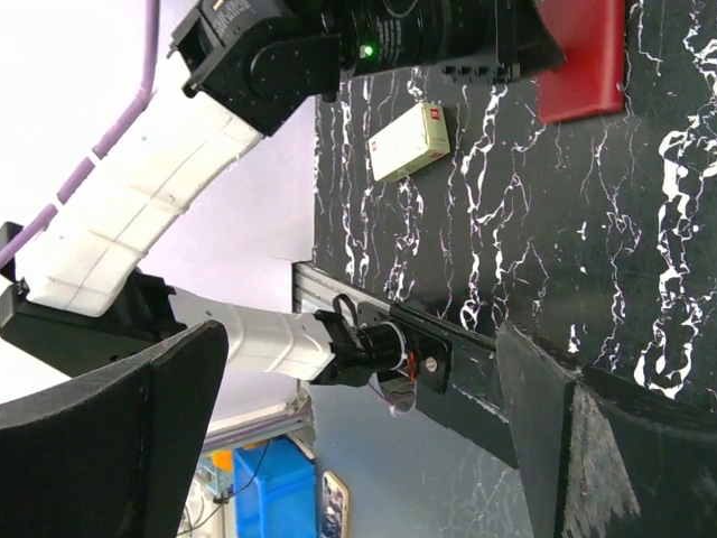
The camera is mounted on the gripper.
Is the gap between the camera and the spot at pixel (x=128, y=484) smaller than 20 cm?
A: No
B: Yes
B
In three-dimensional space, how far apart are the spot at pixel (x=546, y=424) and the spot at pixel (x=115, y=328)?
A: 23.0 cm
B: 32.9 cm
B
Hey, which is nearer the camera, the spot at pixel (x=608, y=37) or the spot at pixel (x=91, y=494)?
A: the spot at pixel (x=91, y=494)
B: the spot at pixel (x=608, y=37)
A
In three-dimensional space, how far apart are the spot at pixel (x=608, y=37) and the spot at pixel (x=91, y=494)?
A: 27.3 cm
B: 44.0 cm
B
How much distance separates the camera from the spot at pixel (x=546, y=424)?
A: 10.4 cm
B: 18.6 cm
A
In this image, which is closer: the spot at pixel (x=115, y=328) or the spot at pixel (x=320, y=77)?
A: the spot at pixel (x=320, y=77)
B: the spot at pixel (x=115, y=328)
A
